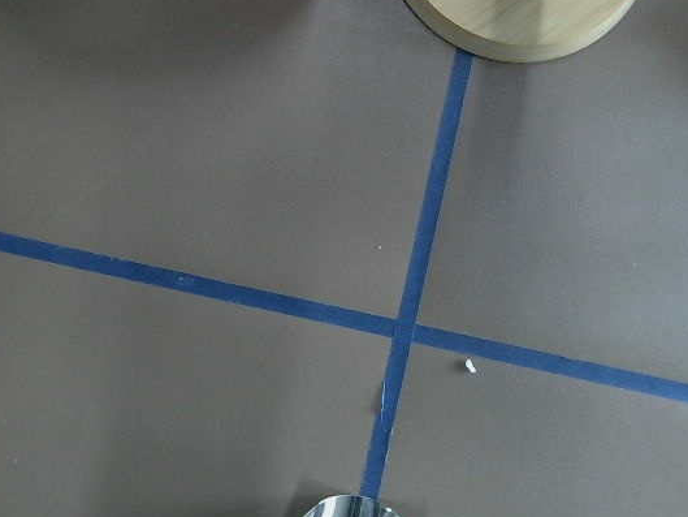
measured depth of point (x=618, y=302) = 326 millimeters
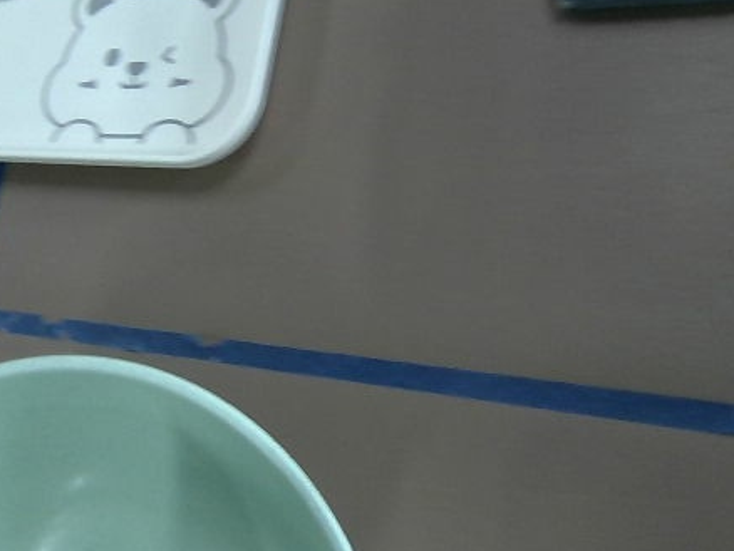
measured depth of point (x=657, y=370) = 257 millimeters
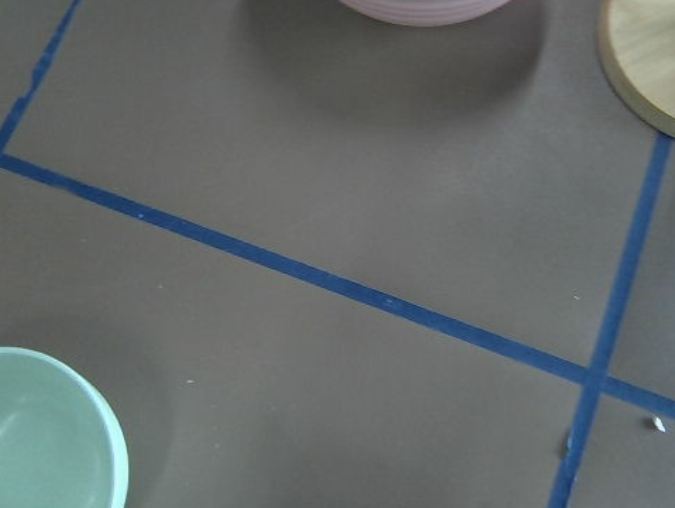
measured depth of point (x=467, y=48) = 418 millimeters
